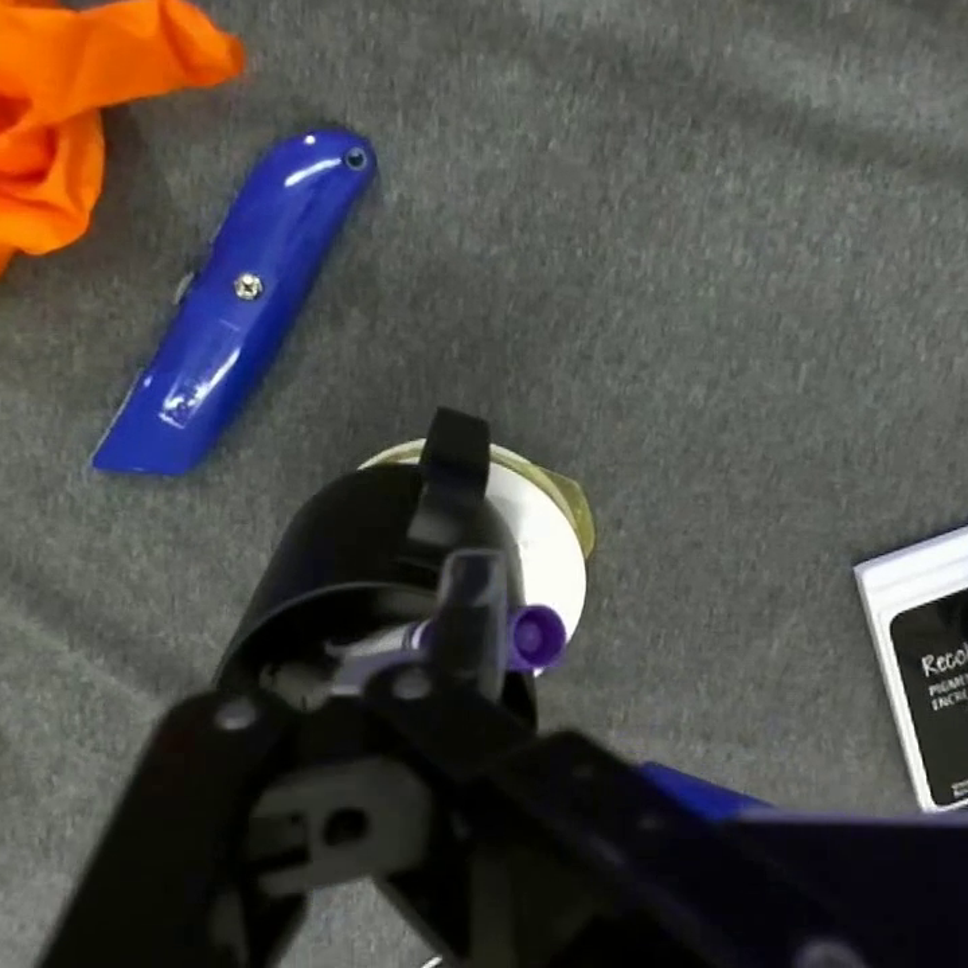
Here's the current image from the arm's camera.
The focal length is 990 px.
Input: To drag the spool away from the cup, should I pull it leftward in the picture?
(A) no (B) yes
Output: A
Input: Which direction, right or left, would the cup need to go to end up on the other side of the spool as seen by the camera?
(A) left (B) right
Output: B
